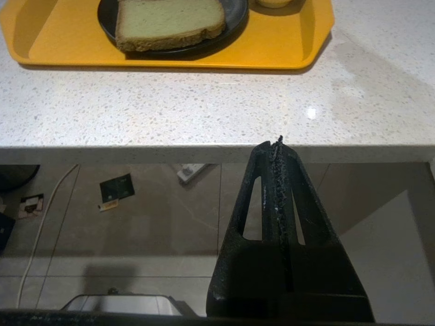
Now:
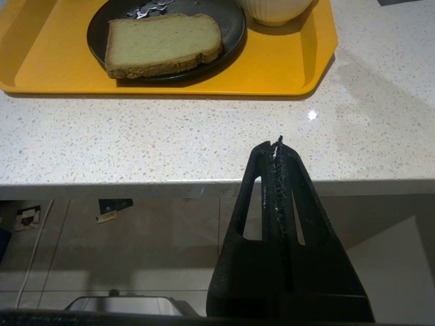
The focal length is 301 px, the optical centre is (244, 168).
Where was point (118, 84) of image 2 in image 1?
[127, 57]
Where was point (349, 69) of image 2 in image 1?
[345, 47]
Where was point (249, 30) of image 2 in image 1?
[251, 11]
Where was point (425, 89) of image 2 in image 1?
[417, 65]
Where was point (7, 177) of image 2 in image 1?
[23, 139]
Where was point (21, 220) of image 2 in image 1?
[24, 208]
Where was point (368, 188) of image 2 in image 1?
[362, 154]
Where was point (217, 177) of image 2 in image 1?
[220, 141]
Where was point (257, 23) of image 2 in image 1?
[259, 5]
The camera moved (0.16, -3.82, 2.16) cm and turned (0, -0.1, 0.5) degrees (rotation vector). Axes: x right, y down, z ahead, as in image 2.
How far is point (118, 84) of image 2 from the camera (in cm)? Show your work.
Match in image 1: (127, 57)
Lens distortion: small
With the camera's turn undone = (127, 57) rotated by (0, 0.1, -0.5) degrees = (127, 58)
Parallax in y = 58 − 84 = -26 px
Pixels from centre = 58 − 168 = -110 px
Depth = (focal length × move down − pixels from centre × move ahead) ÷ parallax = (301 × (-3.82) − (-110) × 2.16) ÷ (-26) = (-1149.82 − (-237.6)) ÷ (-26) = -912.22 ÷ (-26) = 35.1 cm
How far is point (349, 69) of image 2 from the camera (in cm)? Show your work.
Match in image 1: (345, 47)
Lens distortion: small
With the camera's turn undone = (345, 47) rotated by (0, 0.1, -0.5) degrees = (345, 46)
Parallax in y = 46 − 69 = -23 px
Pixels from centre = 46 − 168 = -122 px
Depth = (focal length × move down − pixels from centre × move ahead) ÷ parallax = (301 × (-3.82) − (-122) × 2.16) ÷ (-23) = (-1149.82 − (-263.52)) ÷ (-23) = -886.3 ÷ (-23) = 38.5 cm
